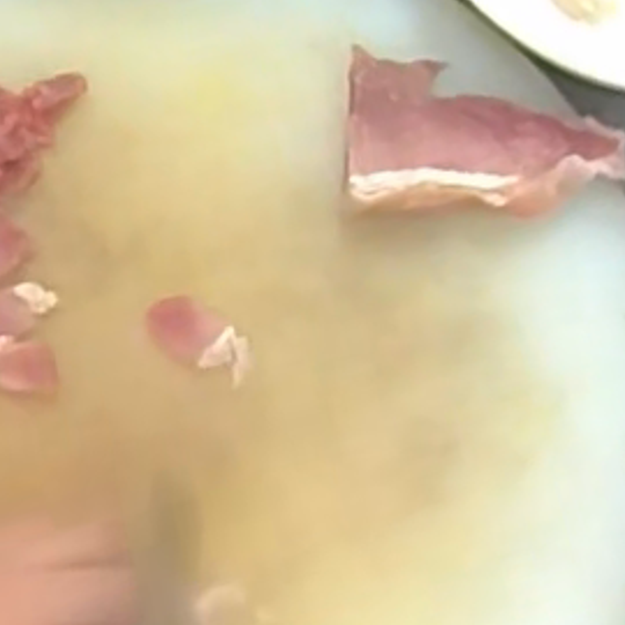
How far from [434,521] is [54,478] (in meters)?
0.159

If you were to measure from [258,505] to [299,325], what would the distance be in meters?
0.081

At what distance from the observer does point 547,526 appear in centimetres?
55.4

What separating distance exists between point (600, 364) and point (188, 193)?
0.198m

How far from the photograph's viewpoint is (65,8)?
2.084 ft

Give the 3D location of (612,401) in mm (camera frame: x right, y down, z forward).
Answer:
(128, 38, 567)

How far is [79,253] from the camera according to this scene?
592 millimetres

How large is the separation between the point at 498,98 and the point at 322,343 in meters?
0.141

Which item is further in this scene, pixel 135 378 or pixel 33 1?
pixel 33 1

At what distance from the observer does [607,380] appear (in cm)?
56.9

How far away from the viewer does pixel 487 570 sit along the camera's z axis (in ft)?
1.800

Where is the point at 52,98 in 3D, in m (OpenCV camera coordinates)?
(-0.121, -0.099, 0.610)

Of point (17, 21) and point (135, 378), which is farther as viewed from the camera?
point (17, 21)

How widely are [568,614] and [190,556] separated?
0.509 ft

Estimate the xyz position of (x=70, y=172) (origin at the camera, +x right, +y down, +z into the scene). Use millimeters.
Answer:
(-111, -64, 605)

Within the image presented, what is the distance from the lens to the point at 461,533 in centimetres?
55.2

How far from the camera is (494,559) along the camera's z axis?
55.0cm

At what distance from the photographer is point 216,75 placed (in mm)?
619

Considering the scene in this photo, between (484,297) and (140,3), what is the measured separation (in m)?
0.221

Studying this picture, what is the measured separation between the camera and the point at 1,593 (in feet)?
1.574
